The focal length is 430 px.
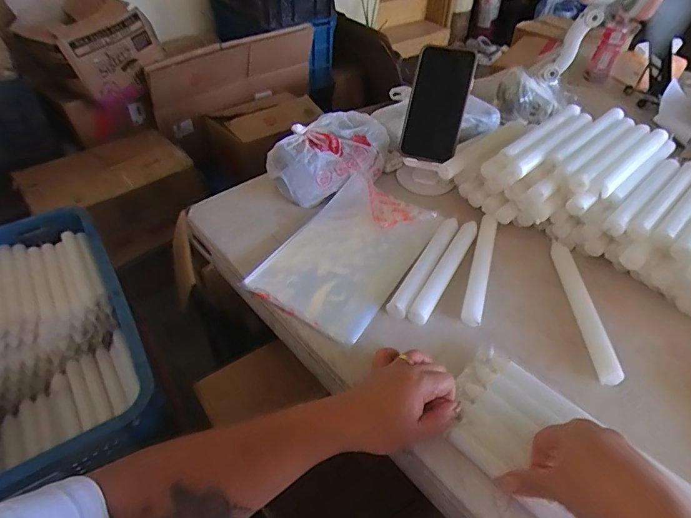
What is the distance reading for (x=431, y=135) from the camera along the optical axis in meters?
0.644

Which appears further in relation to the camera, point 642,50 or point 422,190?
point 642,50

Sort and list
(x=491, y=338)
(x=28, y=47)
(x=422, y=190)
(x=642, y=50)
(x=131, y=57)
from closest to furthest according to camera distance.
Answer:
(x=491, y=338) < (x=422, y=190) < (x=642, y=50) < (x=28, y=47) < (x=131, y=57)

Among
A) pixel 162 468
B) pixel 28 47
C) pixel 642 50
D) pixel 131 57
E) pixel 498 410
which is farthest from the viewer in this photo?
pixel 131 57

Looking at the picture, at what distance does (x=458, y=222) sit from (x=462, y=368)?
237mm

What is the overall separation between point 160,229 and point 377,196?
92.5cm

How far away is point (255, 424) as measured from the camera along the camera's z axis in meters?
0.372

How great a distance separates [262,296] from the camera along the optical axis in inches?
20.29

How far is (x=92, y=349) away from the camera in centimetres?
78.4

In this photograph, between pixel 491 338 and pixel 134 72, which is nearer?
pixel 491 338

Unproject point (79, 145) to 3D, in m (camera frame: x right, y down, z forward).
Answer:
(-0.892, -0.380, 1.438)

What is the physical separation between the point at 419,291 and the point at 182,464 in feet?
0.986

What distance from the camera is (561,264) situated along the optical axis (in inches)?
22.13

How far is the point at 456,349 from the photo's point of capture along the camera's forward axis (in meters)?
0.464

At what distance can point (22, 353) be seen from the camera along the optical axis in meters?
0.737

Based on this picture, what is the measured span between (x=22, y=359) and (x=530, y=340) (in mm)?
808

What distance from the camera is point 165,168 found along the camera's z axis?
1303 millimetres

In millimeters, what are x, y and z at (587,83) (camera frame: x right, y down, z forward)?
(608, -440, 1078)

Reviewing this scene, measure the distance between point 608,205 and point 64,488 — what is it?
0.614 meters

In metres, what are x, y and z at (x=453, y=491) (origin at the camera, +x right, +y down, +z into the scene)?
(0.094, 0.201, 0.372)

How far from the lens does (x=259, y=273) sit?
0.529 metres

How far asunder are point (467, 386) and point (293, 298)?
0.217 meters

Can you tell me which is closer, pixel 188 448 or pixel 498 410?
pixel 188 448
